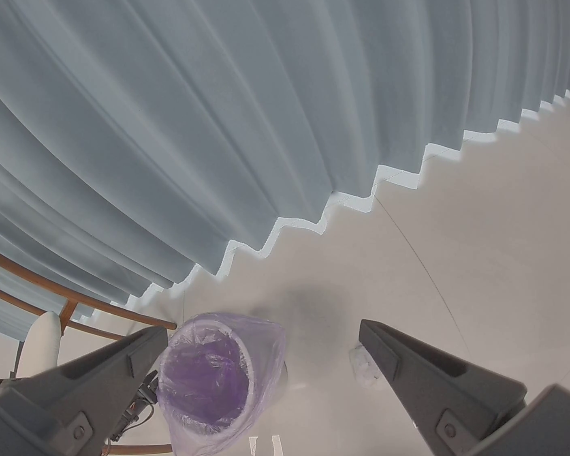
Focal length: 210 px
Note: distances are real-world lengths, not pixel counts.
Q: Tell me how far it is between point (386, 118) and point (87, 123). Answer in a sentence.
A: Between point (386, 118) and point (87, 123), the distance is 705 mm.
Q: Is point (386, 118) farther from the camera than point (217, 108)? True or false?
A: true
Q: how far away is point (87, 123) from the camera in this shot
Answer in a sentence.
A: In camera coordinates, point (87, 123) has a depth of 310 mm.
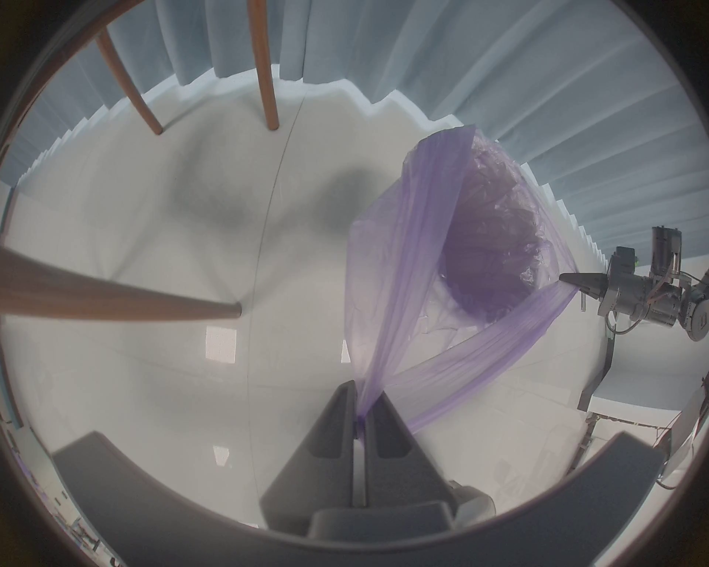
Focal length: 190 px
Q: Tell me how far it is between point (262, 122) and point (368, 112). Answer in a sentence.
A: Between point (262, 122) and point (368, 112), the distance is 282 mm.
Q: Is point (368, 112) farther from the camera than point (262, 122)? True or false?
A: true
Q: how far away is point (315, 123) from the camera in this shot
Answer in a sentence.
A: In camera coordinates, point (315, 123) has a depth of 381 mm.
